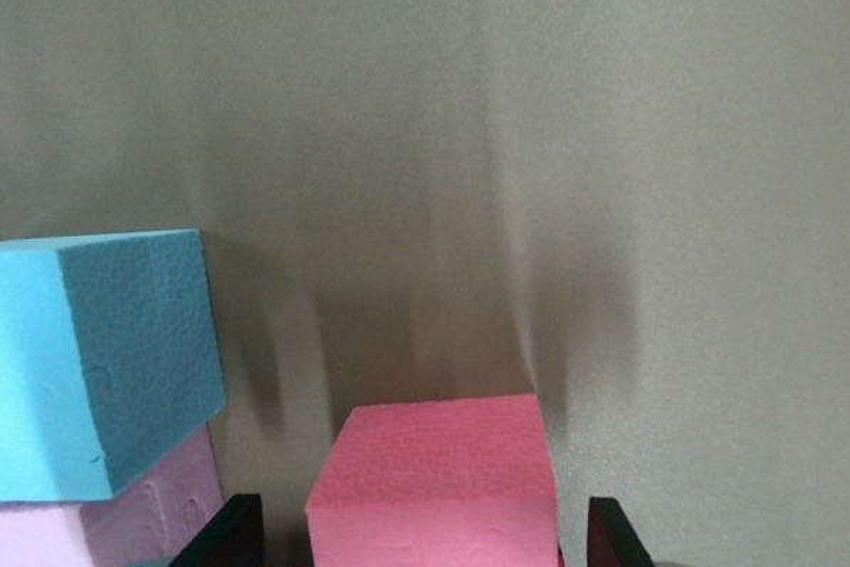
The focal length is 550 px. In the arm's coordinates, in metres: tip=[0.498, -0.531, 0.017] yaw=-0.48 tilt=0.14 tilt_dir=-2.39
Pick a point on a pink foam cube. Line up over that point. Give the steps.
Pink foam cube: at (432, 505)
Where the gripper would land: (425, 528)
Offset right in the picture ≈ 0.007 m
Offset up in the picture ≈ 0.030 m
Picture right, in the arm's axes = (cos(yaw), sin(yaw)) = (cos(-0.48), sin(-0.48)) = (0.887, -0.462)
Picture up, in the arm's axes = (-sin(yaw), cos(yaw)) = (0.462, 0.887)
Move = offset right × picture right + offset up × picture up = 0.007 × (0.887, -0.462) + 0.030 × (0.462, 0.887) = (0.020, 0.023) m
Goal = tip + move = (0.498, -0.531) + (0.020, 0.023) = (0.518, -0.508) m
Distance to move = √(0.020² + 0.023²) = 0.030 m
Lined up before the move (within 0.02 m)? 0.030 ≥ 0.02, so no
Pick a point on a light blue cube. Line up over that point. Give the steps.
Light blue cube: at (111, 363)
Where the gripper would land: (425, 528)
Offset right in the picture ≈ -0.071 m
Offset up in the picture ≈ 0.059 m
Picture right, in the arm's axes = (cos(yaw), sin(yaw)) = (cos(-0.48), sin(-0.48)) = (0.887, -0.462)
Picture up, in the arm's axes = (-sin(yaw), cos(yaw)) = (0.462, 0.887)
Move = offset right × picture right + offset up × picture up = -0.071 × (0.887, -0.462) + 0.059 × (0.462, 0.887) = (-0.036, 0.085) m
Goal = tip + move = (0.498, -0.531) + (-0.036, 0.085) = (0.462, -0.446) m
Distance to move = √((-0.036)² + 0.085²) = 0.092 m
Lined up before the move (within 0.02 m)? 0.092 ≥ 0.02, so no
